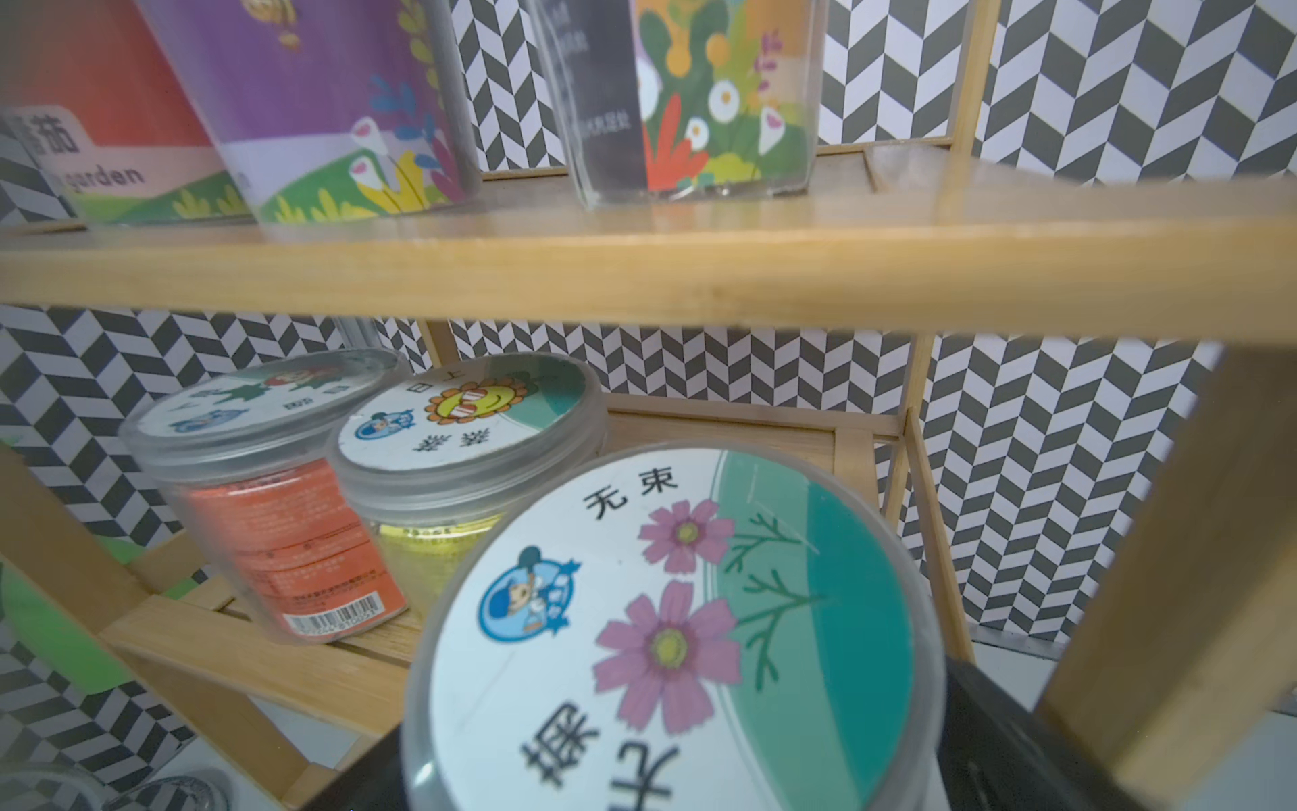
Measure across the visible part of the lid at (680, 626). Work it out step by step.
Physical span ~ 8.5 cm
Opposite edges: (427, 626), (936, 626)
Span in pixels = 936 - 427 = 509 px
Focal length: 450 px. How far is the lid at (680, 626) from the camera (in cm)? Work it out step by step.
Distance from the camera = focal length * physical span / span in pixels = 450 * 8.5 / 509 = 7.5 cm
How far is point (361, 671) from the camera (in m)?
0.167
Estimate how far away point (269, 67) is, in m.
0.088
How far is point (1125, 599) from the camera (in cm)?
6.1
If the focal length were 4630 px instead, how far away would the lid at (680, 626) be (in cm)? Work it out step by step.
Distance from the camera = focal length * physical span / span in pixels = 4630 * 8.5 / 509 = 77.3 cm
